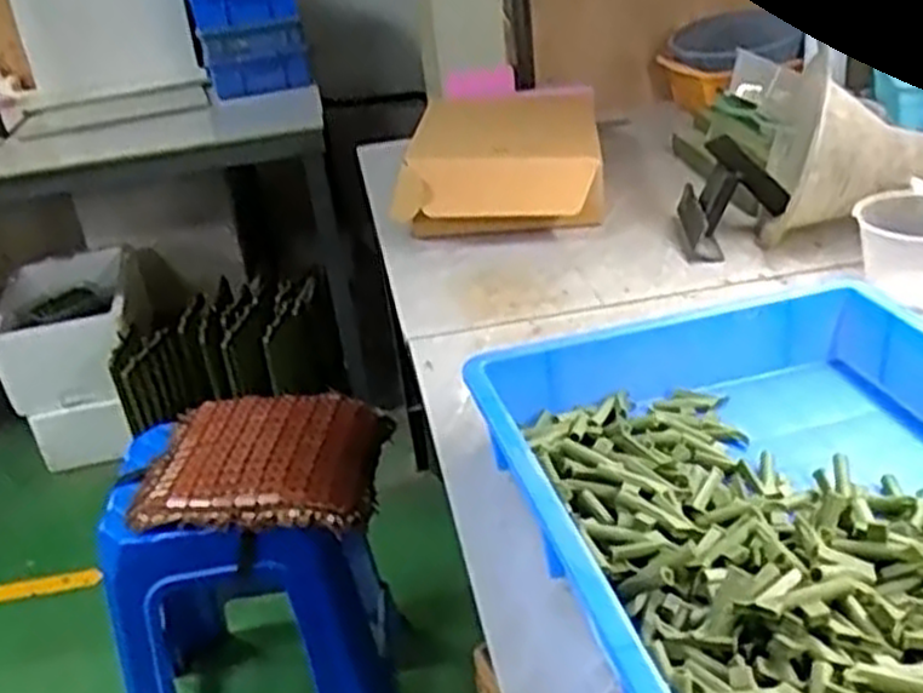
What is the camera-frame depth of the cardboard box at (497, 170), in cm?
134.4
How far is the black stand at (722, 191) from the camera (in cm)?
112.0
